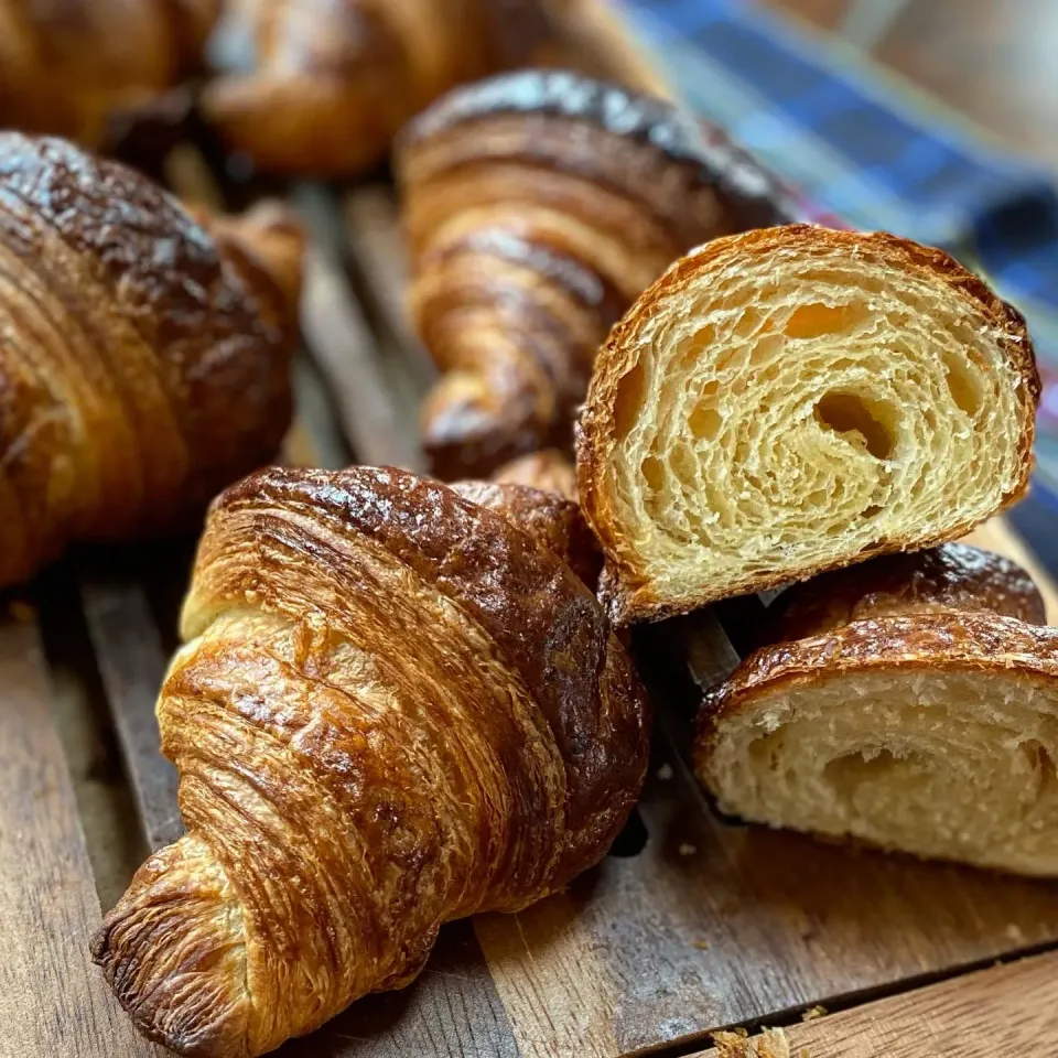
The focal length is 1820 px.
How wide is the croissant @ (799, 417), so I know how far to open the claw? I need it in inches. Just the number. 3
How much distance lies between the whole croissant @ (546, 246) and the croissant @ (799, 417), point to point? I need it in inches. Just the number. 4
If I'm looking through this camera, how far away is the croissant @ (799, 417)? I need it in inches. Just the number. 11
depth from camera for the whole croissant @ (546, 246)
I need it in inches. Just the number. 15
